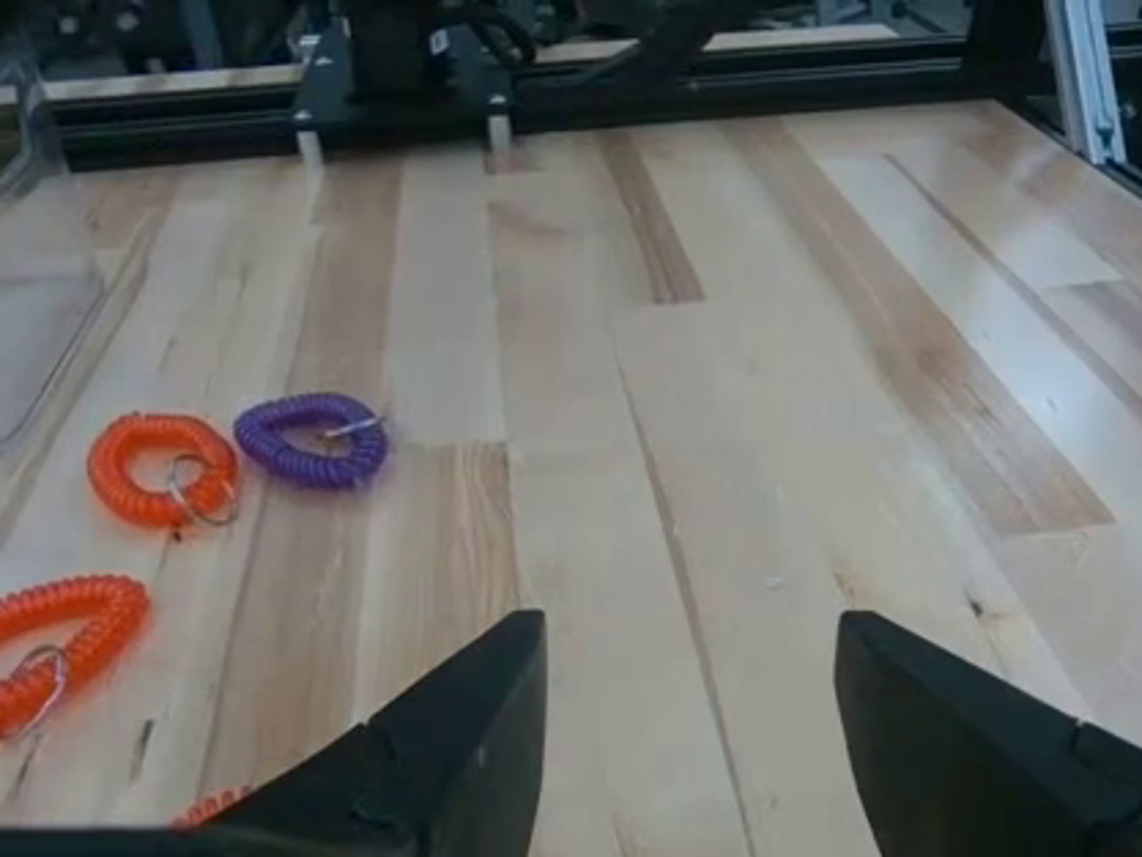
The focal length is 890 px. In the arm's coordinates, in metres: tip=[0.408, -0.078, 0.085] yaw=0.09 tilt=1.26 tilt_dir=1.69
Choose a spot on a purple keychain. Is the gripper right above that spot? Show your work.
Purple keychain: at (332, 412)
Where the gripper would land: below the image
Gap right in the image ~ -0.116 m
Gap up in the image ~ 0.186 m
Image right, in the arm's axes = (cos(yaw), sin(yaw)) = (cos(0.09), sin(0.09)) = (0.996, 0.090)
Image up, in the arm's axes = (-sin(yaw), cos(yaw)) = (-0.090, 0.996)
Move = gap right * image right + gap up * image up = -0.116 * (0.996, 0.090) + 0.186 * (-0.090, 0.996) = (-0.132, 0.175) m
Target = tip + move = (0.408, -0.078) + (-0.132, 0.175) = (0.276, 0.097) m
Distance to move = sqrt((-0.132)**2 + 0.175**2) = 0.219 m
Lined up (within 0.02 m)? 0.219 >= 0.02, so no
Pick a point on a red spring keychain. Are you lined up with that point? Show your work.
Red spring keychain: at (193, 502)
Where the gripper would land: below the image
Gap right in the image ~ -0.149 m
Gap up in the image ~ 0.140 m
Image right, in the arm's axes = (cos(yaw), sin(yaw)) = (cos(0.09), sin(0.09)) = (0.996, 0.090)
Image up, in the arm's axes = (-sin(yaw), cos(yaw)) = (-0.090, 0.996)
Move = gap right * image right + gap up * image up = -0.149 * (0.996, 0.090) + 0.140 * (-0.090, 0.996) = (-0.161, 0.126) m
Target = tip + move = (0.408, -0.078) + (-0.161, 0.126) = (0.247, 0.048) m
Distance to move = sqrt((-0.161)**2 + 0.126**2) = 0.204 m
Lined up (within 0.02 m)? 0.204 >= 0.02, so no
